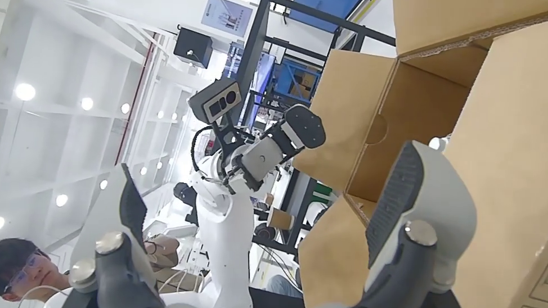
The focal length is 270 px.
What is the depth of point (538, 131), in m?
0.154
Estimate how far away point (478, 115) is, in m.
0.209
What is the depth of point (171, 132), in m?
5.812
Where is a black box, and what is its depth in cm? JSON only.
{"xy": [194, 46], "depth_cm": 341.6}
